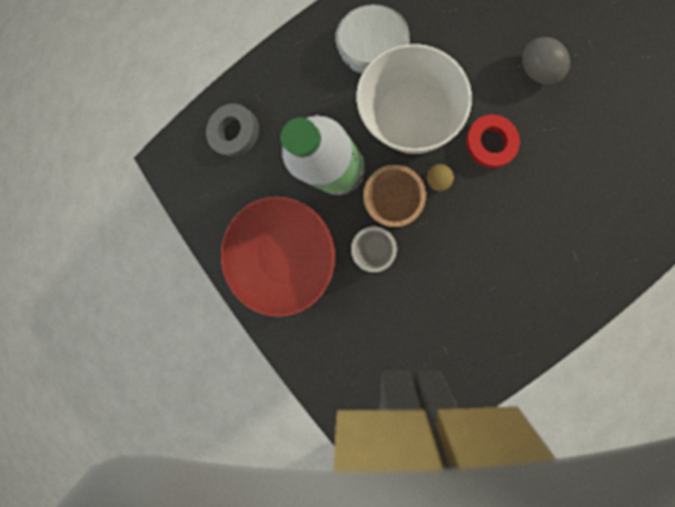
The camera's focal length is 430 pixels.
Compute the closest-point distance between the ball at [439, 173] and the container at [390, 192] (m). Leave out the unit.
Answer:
0.009
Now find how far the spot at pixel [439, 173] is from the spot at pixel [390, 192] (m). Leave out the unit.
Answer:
0.063
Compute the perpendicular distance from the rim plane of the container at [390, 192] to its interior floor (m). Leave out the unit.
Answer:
0.047
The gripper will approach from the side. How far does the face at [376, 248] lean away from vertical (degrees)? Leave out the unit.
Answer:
90
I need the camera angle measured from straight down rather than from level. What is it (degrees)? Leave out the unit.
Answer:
11
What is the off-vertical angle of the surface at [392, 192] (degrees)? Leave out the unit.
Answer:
90
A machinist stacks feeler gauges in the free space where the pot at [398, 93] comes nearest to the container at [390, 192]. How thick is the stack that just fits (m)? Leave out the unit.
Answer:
0.015
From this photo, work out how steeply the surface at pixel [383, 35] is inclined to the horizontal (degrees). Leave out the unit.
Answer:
0
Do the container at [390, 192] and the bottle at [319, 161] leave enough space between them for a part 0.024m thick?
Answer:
No
